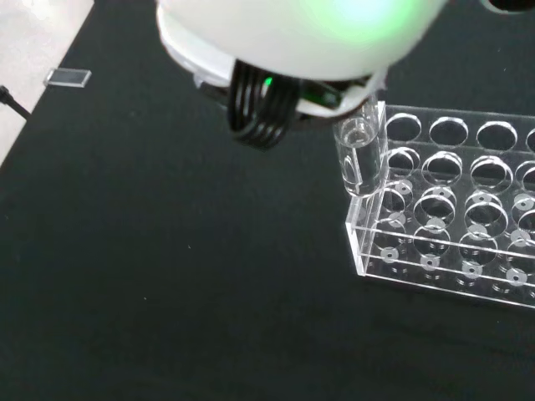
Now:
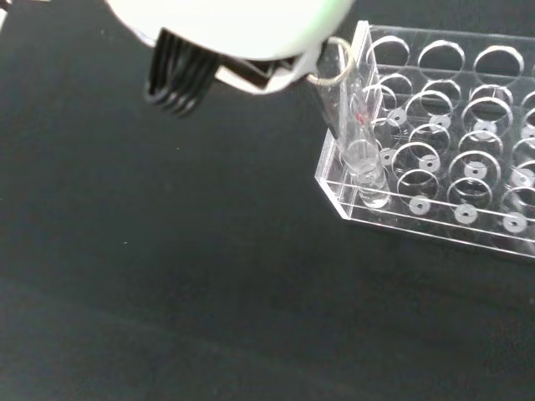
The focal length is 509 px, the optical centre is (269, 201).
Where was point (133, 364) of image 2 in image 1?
out of view
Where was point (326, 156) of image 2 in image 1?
[354, 205]
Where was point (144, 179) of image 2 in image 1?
[166, 240]
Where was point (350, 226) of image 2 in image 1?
[365, 283]
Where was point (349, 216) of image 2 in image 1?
[365, 271]
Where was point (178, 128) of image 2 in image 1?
[201, 194]
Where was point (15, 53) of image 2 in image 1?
[45, 128]
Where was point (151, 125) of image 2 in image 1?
[175, 192]
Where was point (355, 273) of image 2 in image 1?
[372, 326]
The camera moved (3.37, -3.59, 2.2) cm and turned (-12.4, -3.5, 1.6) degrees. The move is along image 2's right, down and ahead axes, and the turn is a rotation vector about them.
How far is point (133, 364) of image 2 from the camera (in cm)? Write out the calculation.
In image 1: out of view, so can't triangulate
Estimated depth ≈ 32.1 cm
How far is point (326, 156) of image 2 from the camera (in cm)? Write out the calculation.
In image 1: (354, 205)
Lens distortion: small
Without the rotation = (354, 205) rotated by (12.4, 3.5, -1.6) degrees = (387, 90)
Parallax in y = 90 − 156 = -66 px
Pixels from centre = 90 − 201 = -111 px
Depth = (focal length × move down − pixels from centre × move ahead) / parallax = (509 × (-3.59) − (-111) × 2.2) / (-66) = (-1827.31 − (-244.2)) / (-66) = -1583.11 / (-66) = 24.0 cm
